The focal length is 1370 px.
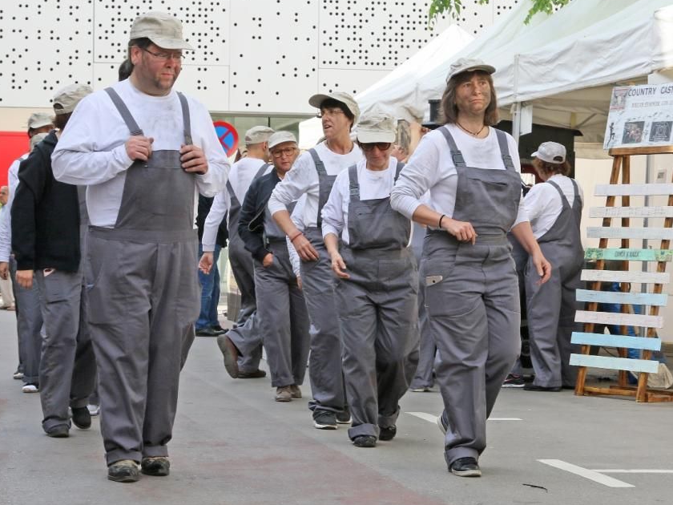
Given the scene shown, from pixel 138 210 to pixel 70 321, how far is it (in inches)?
66.3

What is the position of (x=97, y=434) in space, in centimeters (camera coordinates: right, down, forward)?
(-133, 101, 761)

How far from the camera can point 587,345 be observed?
1046 centimetres

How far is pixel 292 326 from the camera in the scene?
9990 millimetres

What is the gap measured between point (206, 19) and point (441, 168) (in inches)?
972

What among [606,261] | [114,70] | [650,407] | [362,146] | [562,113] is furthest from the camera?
[114,70]

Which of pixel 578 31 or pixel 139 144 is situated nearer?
pixel 139 144

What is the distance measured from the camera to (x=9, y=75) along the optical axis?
1194 inches

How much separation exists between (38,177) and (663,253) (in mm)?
4629

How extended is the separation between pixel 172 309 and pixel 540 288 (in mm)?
5126

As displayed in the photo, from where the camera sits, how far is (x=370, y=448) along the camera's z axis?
727 cm

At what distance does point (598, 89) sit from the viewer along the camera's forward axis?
11308 millimetres

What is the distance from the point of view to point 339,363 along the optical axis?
8.21 m

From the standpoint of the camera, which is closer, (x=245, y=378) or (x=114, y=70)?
(x=245, y=378)

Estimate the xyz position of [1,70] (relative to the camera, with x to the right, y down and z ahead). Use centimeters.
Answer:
(-741, -401, 3034)

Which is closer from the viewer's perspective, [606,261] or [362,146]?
[362,146]

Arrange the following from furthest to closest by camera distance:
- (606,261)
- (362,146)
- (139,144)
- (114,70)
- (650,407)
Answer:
1. (114,70)
2. (606,261)
3. (650,407)
4. (362,146)
5. (139,144)

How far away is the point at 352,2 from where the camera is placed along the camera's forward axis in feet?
102

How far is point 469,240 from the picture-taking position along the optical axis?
635 cm

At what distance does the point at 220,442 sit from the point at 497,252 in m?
1.97

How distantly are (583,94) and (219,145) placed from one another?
5564 millimetres

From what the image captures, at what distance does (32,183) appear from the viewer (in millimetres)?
7576

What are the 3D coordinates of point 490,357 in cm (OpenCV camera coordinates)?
(73, 50, 650)
